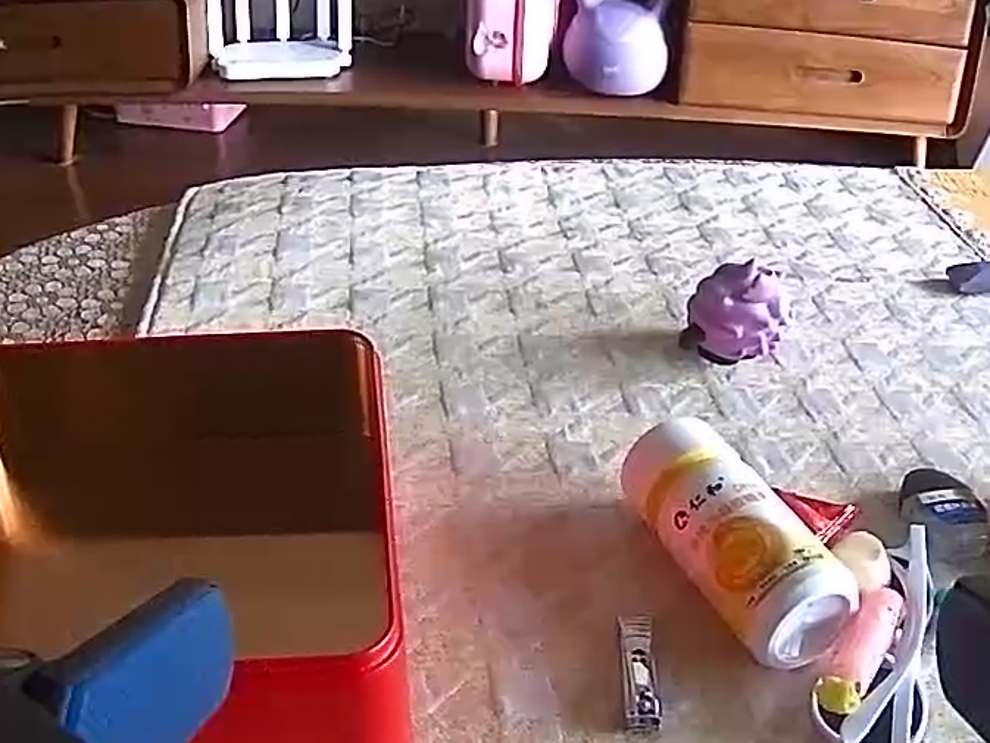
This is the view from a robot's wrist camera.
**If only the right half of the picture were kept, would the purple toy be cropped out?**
no

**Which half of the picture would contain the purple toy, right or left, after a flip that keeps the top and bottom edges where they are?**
left

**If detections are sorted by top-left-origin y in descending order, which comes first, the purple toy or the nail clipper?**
the nail clipper

